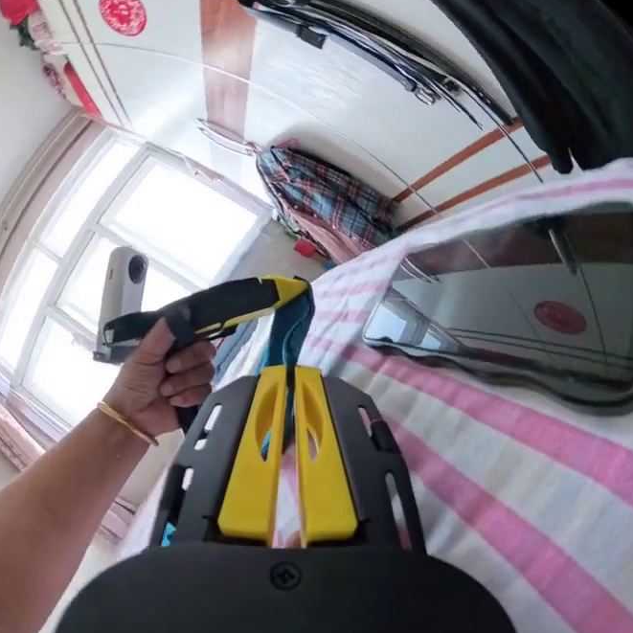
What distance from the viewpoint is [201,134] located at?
78.29 inches

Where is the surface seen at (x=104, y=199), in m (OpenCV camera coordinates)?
(-2.509, -1.581, 2.575)

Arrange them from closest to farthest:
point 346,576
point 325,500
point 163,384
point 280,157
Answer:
point 346,576 → point 325,500 → point 163,384 → point 280,157

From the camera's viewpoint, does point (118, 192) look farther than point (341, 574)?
Yes

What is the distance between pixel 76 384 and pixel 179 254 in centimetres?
218.2

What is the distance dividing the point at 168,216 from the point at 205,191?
0.556 m

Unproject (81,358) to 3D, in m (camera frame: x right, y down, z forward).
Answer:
(-2.944, 0.389, 2.571)

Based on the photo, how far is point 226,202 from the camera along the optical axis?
3.160 m

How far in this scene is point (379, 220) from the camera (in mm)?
1835

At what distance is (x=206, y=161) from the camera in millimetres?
2402

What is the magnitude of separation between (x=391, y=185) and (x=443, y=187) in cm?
36.1

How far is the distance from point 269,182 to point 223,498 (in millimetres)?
2117

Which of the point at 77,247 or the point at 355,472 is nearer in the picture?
the point at 355,472

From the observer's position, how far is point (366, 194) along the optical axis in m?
1.769

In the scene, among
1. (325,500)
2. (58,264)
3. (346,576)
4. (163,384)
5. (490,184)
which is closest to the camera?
(346,576)

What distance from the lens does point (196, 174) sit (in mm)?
2853

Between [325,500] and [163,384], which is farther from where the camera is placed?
[163,384]

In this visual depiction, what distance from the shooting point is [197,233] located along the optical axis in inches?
120.41

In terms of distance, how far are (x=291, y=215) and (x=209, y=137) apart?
109.7 centimetres

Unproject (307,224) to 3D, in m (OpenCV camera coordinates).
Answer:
(-0.053, -0.654, 1.890)

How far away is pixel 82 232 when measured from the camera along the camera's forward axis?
8.108 feet

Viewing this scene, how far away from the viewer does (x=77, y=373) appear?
2.542m

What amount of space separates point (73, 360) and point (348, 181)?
3.629 metres
